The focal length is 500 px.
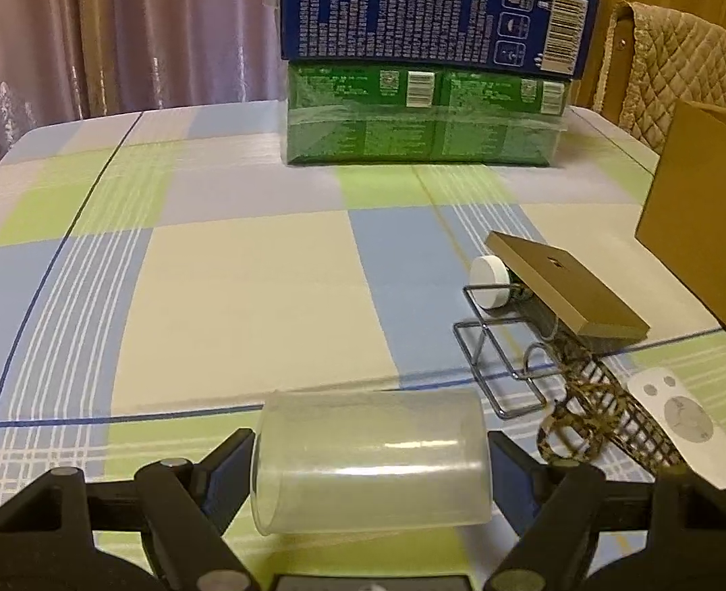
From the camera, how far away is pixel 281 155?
0.447 metres

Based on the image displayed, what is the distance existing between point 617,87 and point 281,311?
0.620 metres

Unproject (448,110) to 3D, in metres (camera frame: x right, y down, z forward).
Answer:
(0.075, -0.164, 0.421)

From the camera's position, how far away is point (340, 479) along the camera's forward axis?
0.134 meters

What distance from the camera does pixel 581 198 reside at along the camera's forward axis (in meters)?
0.433

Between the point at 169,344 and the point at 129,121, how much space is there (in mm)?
391

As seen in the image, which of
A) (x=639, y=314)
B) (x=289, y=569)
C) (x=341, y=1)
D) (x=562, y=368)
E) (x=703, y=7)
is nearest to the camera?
(x=289, y=569)

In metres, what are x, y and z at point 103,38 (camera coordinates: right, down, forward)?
(-0.669, -0.669, 1.054)

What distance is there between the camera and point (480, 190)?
426 millimetres

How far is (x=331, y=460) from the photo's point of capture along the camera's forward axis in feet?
0.448

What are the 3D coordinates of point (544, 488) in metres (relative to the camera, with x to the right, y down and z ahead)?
(0.040, 0.042, 0.100)

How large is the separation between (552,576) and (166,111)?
61.1 centimetres

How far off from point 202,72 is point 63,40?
1.390ft

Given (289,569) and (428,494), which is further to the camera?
(289,569)

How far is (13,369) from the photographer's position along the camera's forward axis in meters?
0.233

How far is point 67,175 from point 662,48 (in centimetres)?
77.4

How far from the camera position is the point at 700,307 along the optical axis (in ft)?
1.042

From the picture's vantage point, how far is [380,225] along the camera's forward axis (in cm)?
36.6

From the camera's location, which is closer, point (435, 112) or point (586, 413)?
point (586, 413)

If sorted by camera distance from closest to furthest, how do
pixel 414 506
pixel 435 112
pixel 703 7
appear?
pixel 414 506 → pixel 435 112 → pixel 703 7

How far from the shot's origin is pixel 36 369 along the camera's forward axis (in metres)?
0.236

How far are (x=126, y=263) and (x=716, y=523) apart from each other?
339 millimetres

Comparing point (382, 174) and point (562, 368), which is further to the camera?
point (382, 174)
